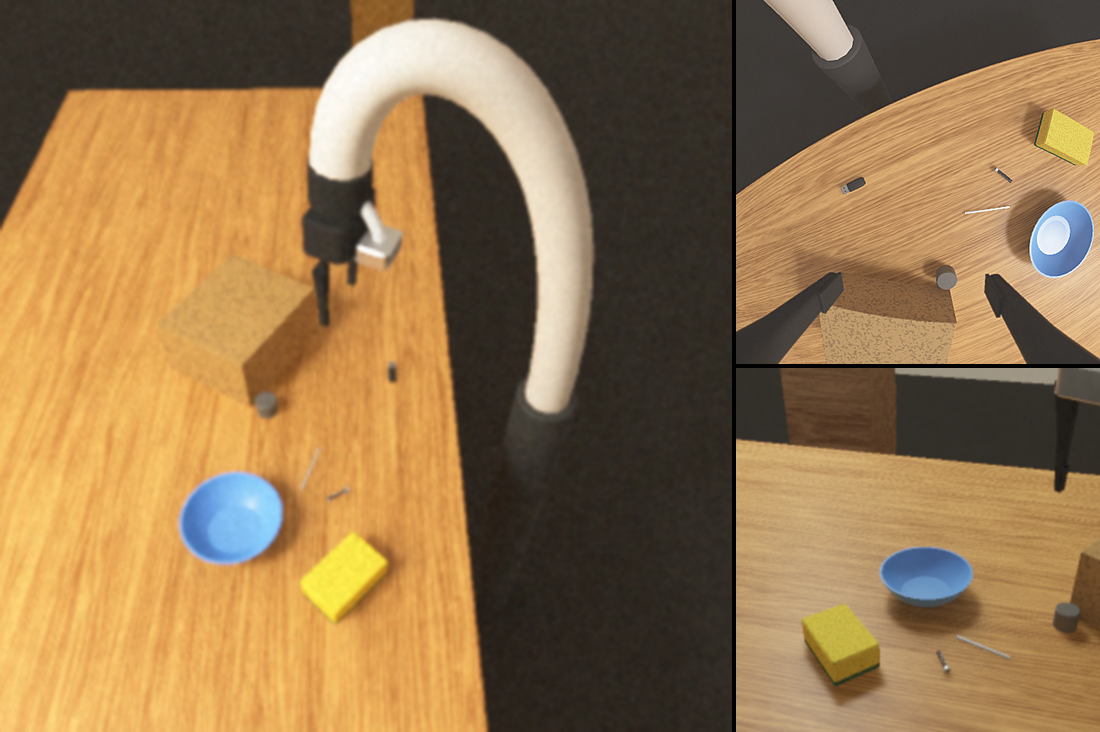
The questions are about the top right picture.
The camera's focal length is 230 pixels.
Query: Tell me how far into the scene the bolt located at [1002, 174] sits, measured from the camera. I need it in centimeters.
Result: 32.3 centimeters
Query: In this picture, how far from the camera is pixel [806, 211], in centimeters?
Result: 34.3 centimeters
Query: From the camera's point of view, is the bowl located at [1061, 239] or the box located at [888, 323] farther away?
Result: the bowl
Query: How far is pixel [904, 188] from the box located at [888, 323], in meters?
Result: 0.191 meters
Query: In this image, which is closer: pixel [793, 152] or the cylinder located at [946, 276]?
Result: the cylinder located at [946, 276]
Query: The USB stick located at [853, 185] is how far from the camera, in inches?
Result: 13.0 inches
